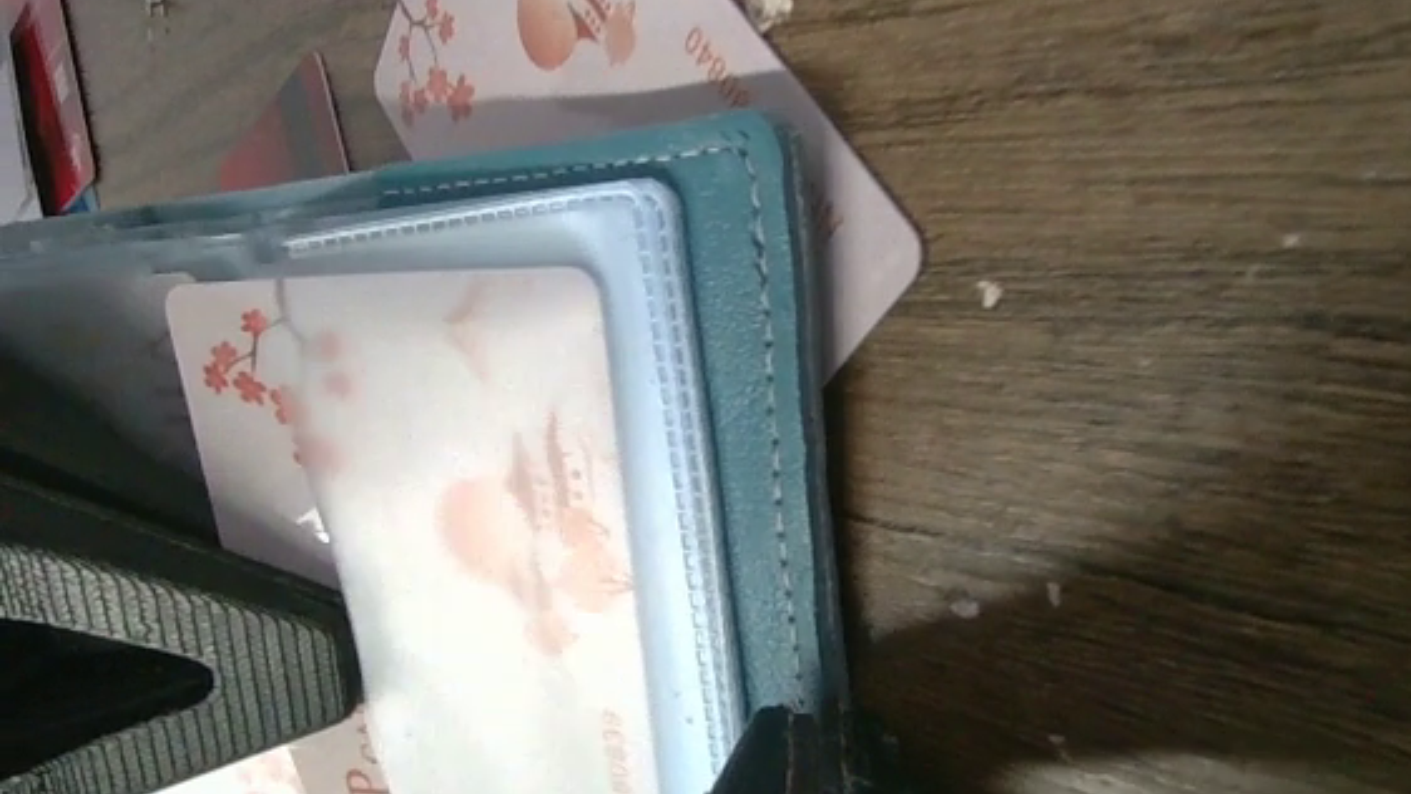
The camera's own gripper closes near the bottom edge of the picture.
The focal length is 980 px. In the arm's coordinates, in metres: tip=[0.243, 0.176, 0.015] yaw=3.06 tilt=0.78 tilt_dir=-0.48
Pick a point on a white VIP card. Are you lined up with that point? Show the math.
White VIP card: pixel (320, 787)
Going straight down, the gripper lands at: (845, 749)
Error right in the picture ≈ -0.074 m
Error up in the picture ≈ -0.024 m
Picture right, in the arm's axes = (cos(yaw), sin(yaw)) = (cos(3.06), sin(3.06)) = (-0.997, 0.082)
Picture up, in the arm's axes = (-sin(yaw), cos(yaw)) = (-0.082, -0.997)
Move = error right · picture right + error up · picture up = -0.074 · (-0.997, 0.082) + (-0.024) · (-0.082, -0.997) = (0.076, 0.018) m
Target = tip + move = (0.243, 0.176) + (0.076, 0.018) = (0.319, 0.194) m
Length of the move = √(0.076² + 0.018²) = 0.078 m
Lined up (within 0.02 m)? 0.078 ≥ 0.02, so no
